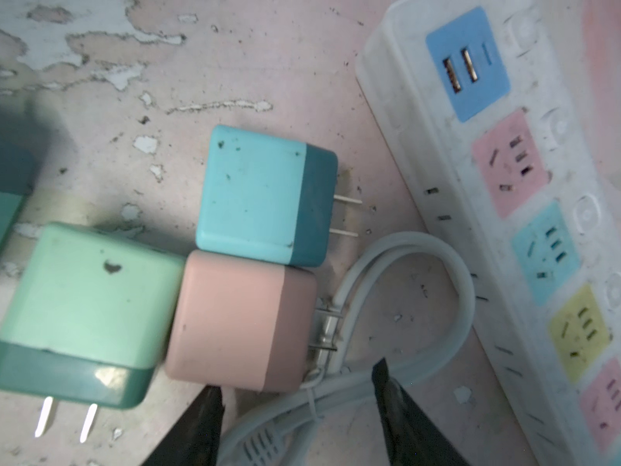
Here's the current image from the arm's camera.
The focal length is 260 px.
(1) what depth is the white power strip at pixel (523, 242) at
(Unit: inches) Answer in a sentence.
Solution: The camera sees the white power strip at pixel (523, 242) at a depth of 4.8 inches.
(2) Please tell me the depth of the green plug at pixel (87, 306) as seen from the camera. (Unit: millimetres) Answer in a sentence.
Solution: Along the camera's viewing axis, the green plug at pixel (87, 306) is 71 millimetres out.
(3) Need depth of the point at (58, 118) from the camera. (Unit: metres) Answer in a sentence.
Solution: The z-distance from the camera to the point at (58, 118) is 0.089 metres.
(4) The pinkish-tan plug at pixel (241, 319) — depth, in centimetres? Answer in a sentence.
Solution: Relative to the camera, the pinkish-tan plug at pixel (241, 319) sits at a depth of 8.6 centimetres.
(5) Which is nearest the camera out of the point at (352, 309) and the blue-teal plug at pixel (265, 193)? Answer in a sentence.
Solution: Of the point at (352, 309) and the blue-teal plug at pixel (265, 193), the shallower in depth is the blue-teal plug at pixel (265, 193).
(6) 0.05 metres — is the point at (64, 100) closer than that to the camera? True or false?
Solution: False.
